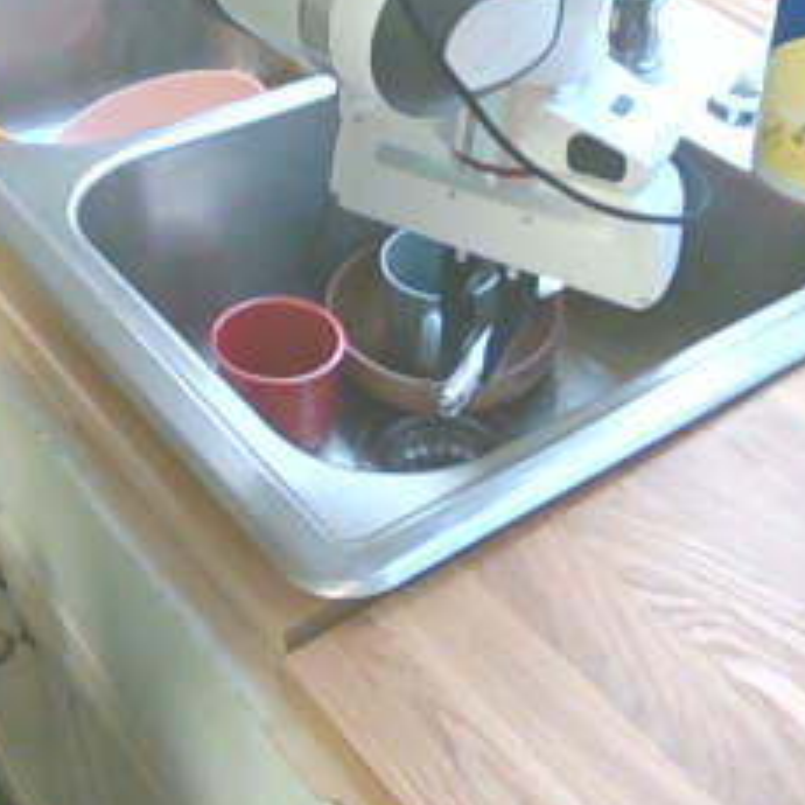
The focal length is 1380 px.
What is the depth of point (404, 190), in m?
0.765
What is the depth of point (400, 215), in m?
0.775
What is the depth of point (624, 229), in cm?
70.7
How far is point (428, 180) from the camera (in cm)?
75.3
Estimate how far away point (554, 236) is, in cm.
73.2
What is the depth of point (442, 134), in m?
0.707
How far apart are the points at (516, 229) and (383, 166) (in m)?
0.083
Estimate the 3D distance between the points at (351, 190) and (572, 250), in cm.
13.4
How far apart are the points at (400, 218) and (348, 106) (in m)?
0.070
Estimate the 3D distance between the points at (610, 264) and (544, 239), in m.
0.038
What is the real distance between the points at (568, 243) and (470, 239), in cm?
5.9
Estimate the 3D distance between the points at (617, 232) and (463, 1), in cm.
18.9
